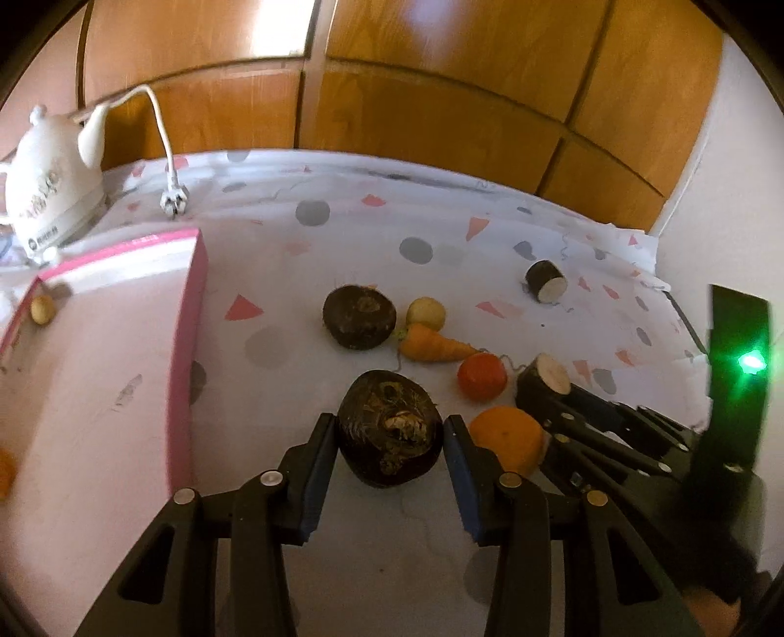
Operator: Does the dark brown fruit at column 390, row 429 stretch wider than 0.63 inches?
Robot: yes
